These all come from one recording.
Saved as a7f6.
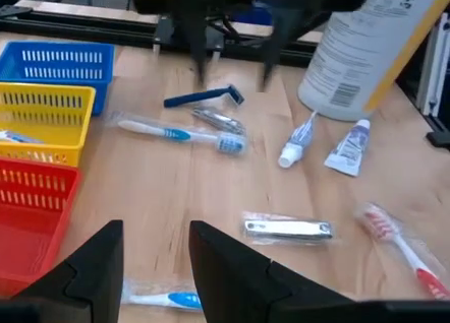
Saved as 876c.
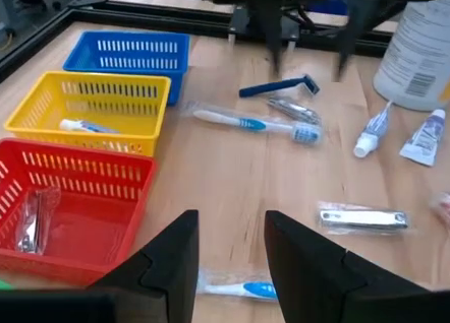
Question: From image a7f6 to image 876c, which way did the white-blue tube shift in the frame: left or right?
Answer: right

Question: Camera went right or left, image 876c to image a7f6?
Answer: right

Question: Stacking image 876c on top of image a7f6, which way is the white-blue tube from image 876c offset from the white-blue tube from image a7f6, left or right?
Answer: right

